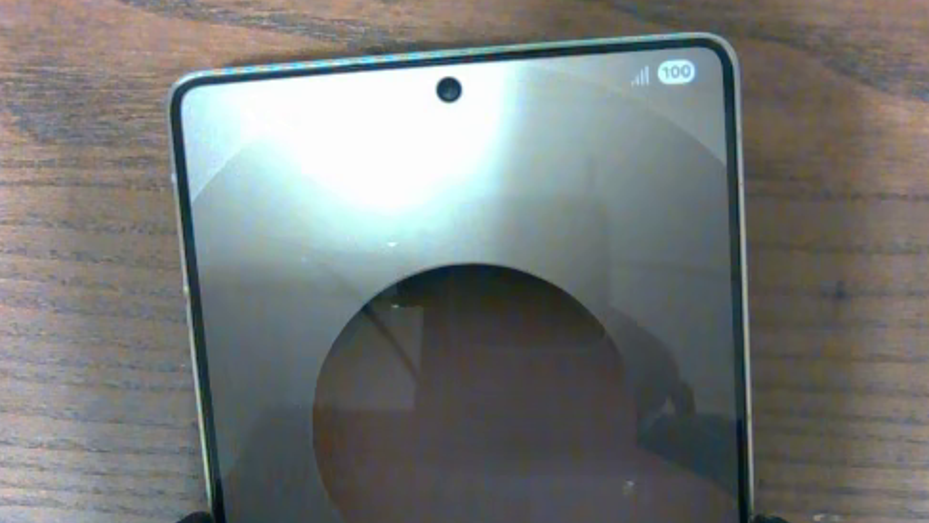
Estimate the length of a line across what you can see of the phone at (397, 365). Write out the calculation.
Actual span: about 8.0 cm
Endpoints: (195, 373), (746, 353)
Span in pixels = sqrt((746 - 195)^2 + (373 - 353)^2) = 551 px
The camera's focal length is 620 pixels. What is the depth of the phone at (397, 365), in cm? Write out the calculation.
Distance = focal length * actual span / span in pixels = 620 * 8.0 / 551 = 9.0 cm
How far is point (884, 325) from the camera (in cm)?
9.6
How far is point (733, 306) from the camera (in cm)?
8.9
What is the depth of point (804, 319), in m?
0.095
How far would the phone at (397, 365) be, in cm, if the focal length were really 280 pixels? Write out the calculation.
Distance = focal length * actual span / span in pixels = 280 * 8.0 / 551 = 4.1 cm
